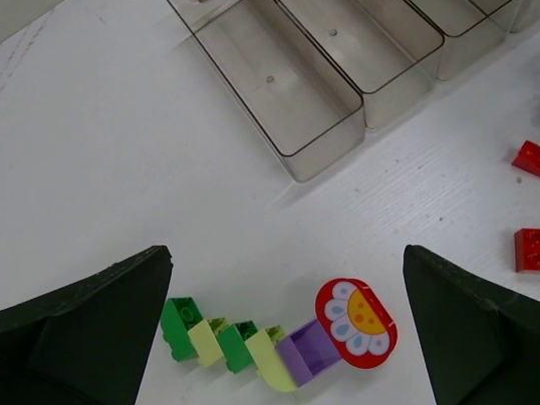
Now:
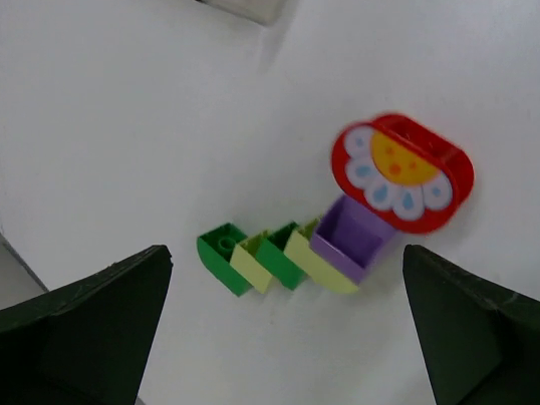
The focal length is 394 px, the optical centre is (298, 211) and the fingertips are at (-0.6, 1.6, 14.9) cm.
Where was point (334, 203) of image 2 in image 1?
[309, 322]
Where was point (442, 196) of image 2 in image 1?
[381, 348]
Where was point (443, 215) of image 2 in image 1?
[378, 359]
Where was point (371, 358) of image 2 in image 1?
out of view
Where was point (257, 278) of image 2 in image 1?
[207, 352]
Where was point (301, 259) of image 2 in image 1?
[257, 351]
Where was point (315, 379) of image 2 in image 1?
out of view
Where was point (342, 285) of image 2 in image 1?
[283, 383]
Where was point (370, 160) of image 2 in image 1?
[346, 305]
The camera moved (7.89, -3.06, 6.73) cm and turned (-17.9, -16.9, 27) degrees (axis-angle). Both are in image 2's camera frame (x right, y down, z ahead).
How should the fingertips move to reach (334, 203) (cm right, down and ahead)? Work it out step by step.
In image 1: (309, 322)
Lens distortion: small
With the camera's turn undone = (309, 322) rotated by (17.9, 16.9, -27) degrees = (447, 157)
Disparity in x = 447 - 334 = 113 px
Pixels from centre = 447 - 298 = 149 px
Depth = (focal length × move right - pixels from centre × move ahead) / disparity = (394 × 7.89 - 149 × 6.73) / 113 = (3108.66 - 1002.77) / 113 = 2105.89 / 113 = 18.6 cm
Right of the camera = (x - centre x) × depth / focal length = (334 - 298) × 18.6 / 394 = 1.7 cm
Down from the camera = (y - centre y) × depth / focal length = (203 - 211) × 18.6 / 394 = -0.4 cm
From the fingertips = (right, down, depth) - fingertips = (1.7, -0.4, 18.6) - (-0.6, 1.6, 14.9) = (2.3, -2.0, 3.7) cm
Between the fingers? no
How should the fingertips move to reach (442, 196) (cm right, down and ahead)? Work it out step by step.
In image 1: (381, 348)
Lens distortion: small
With the camera's turn undone = (381, 348) rotated by (17.9, 16.9, -27) degrees = (535, 147)
Disparity in x = 535 - 442 = 93 px
Pixels from centre = 535 - 298 = 237 px
Depth = (focal length × move right - pixels from centre × move ahead) / disparity = (394 × 7.89 - 237 × 6.73) / 93 = (3108.66 - 1595.01) / 93 = 1513.65 / 93 = 16.3 cm
Right of the camera = (x - centre x) × depth / focal length = (442 - 298) × 16.3 / 394 = 6.0 cm
Down from the camera = (y - centre y) × depth / focal length = (196 - 211) × 16.3 / 394 = -0.6 cm
From the fingertips = (right, down, depth) - fingertips = (6.0, -0.6, 16.3) - (-0.6, 1.6, 14.9) = (6.6, -2.2, 1.4) cm
Between the fingers? no
